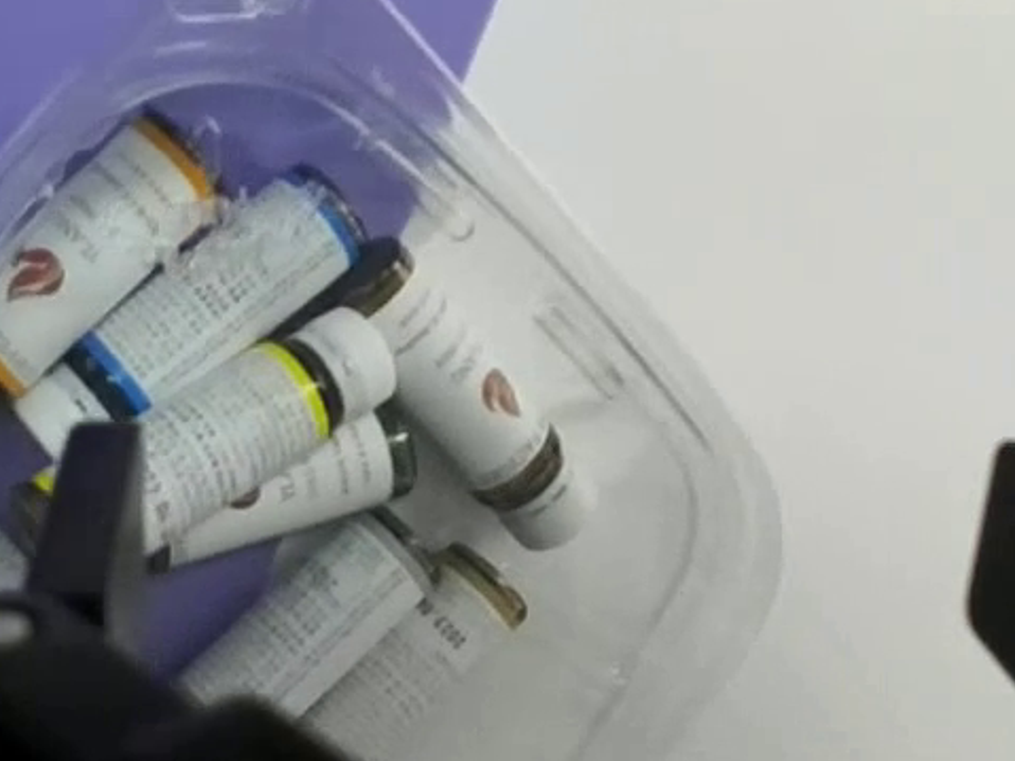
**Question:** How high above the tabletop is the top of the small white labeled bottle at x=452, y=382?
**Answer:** 1.0 inches

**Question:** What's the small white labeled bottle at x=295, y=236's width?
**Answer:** 0.8 inches

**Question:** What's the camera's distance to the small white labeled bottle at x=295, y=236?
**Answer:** 12.3 inches

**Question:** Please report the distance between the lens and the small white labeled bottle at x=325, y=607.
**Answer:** 12.9 inches

